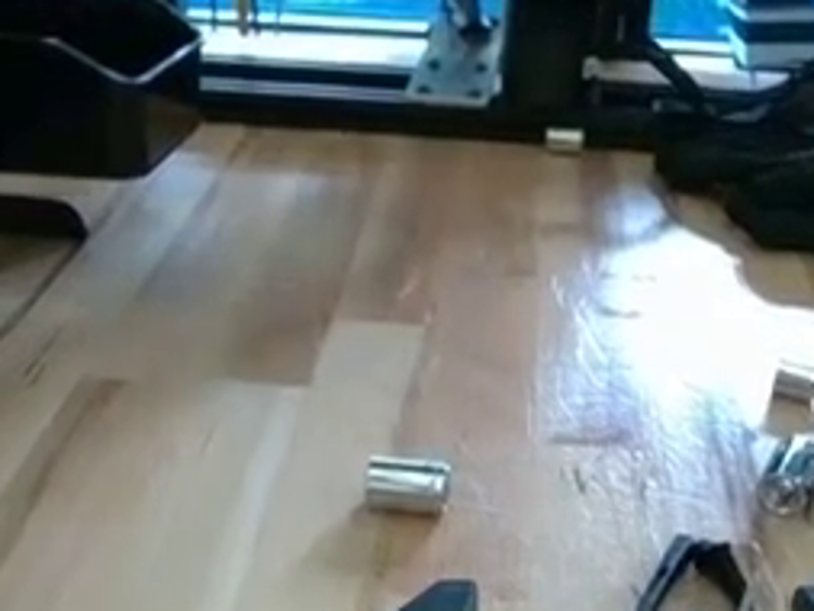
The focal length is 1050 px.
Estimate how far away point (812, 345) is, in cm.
45.3
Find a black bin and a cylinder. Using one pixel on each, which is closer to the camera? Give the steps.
Black bin: pixel (33, 75), depth ≈ 38.4 cm
Cylinder: pixel (407, 483), depth ≈ 34.2 cm
Compare the depths: 34.2 < 38.4
Closer: cylinder
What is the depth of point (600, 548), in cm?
33.8
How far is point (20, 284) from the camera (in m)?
0.453
